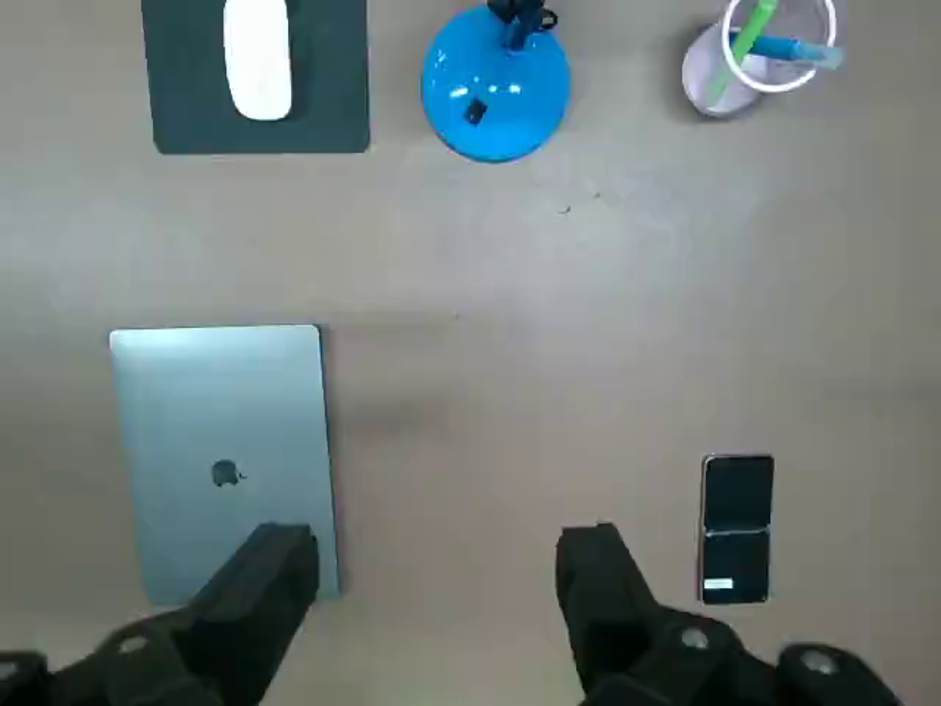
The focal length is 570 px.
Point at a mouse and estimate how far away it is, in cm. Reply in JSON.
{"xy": [260, 58], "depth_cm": 51.0}
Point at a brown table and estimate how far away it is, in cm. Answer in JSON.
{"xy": [588, 322], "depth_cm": 57.5}
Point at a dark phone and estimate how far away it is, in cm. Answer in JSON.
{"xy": [737, 528], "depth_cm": 61.0}
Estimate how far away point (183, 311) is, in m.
0.571
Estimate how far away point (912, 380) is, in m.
0.587
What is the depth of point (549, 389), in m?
0.587
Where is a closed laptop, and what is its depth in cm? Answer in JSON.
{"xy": [221, 456], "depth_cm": 59.4}
